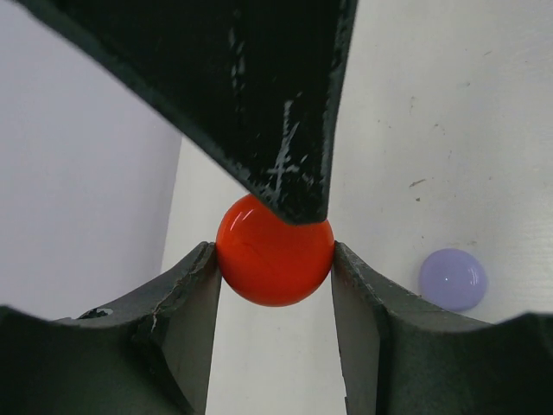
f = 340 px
[INFO] distance from the spot at (408, 49) to the red case at (276, 251): 32.3 cm
[INFO] distance camera to the red case at (276, 251): 13.2 cm
[INFO] lens-to-spot at (408, 49) distance: 35.6 cm
[INFO] the spot at (269, 130) z distance from camera: 8.2 cm
